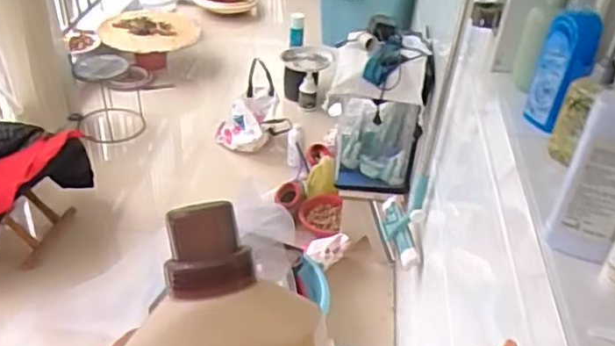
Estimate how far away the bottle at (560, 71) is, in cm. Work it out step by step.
Edge pixels: (583, 8), (542, 131)
Real size ~ 17.7 cm
Apparent size = sqrt((583 - 542)**2 + (131 - 8)**2) = 130 px
Focal length ~ 610 px
Depth = focal length * real size / apparent size = 610 * 17.7 / 130 = 83.1 cm
